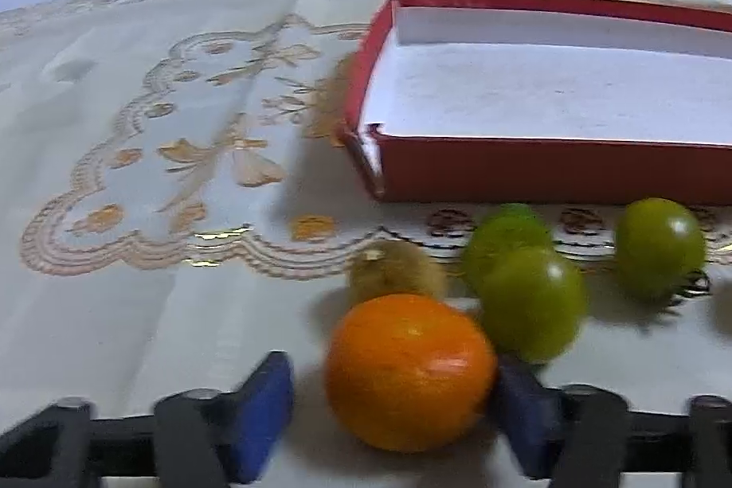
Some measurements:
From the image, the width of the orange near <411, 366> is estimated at 4 cm.
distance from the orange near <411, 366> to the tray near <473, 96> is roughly 21 cm
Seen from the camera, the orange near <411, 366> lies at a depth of 14 cm.
